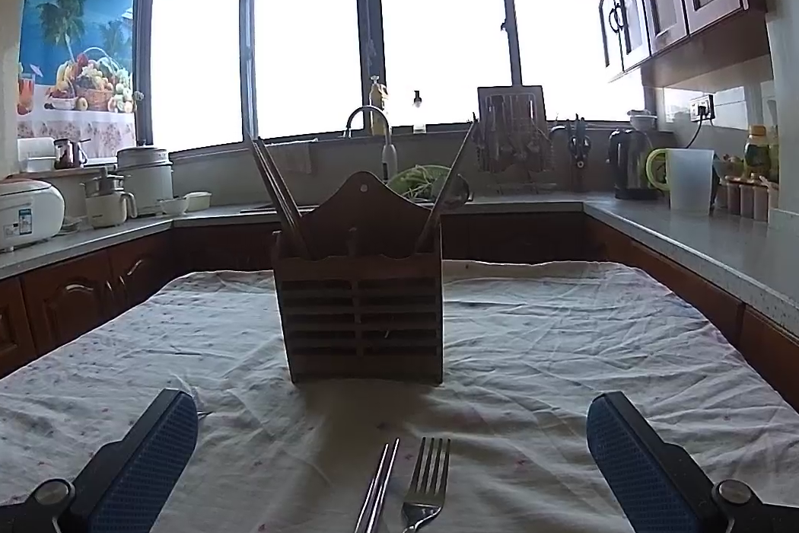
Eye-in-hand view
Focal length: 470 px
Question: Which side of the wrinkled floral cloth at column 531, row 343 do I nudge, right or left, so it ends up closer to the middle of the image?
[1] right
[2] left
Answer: [1] right

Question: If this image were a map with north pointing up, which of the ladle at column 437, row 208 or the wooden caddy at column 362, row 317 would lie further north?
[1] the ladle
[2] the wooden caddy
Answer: [1] the ladle

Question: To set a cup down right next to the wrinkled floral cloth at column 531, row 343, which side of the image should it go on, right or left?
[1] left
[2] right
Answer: [2] right

